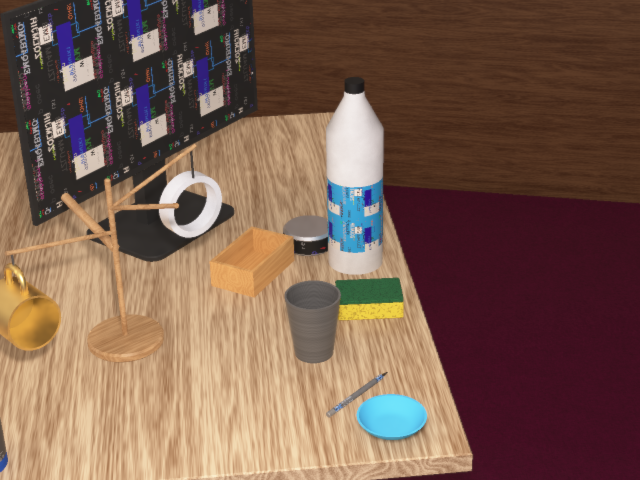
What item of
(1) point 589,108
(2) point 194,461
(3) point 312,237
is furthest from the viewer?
(1) point 589,108

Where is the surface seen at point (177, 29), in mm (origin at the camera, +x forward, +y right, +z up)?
(1962, -232, 343)

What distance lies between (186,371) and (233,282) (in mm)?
218

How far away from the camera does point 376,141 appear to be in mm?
1816

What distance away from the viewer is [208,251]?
1988 mm

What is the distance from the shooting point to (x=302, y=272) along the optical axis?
6.306ft

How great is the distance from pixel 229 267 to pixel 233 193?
341mm

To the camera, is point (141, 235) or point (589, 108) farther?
point (589, 108)

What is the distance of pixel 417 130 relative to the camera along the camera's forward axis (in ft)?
13.581

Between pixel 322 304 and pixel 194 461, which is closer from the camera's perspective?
pixel 194 461

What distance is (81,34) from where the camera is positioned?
70.51 inches

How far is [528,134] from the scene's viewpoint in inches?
160.06

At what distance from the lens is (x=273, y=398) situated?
5.351 feet

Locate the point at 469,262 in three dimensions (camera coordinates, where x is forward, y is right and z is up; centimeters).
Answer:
(378.0, 46.9, -7.1)

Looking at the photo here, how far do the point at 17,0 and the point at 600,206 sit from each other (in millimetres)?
2136

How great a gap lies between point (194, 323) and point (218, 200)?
0.616 ft

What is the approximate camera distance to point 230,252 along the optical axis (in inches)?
75.26
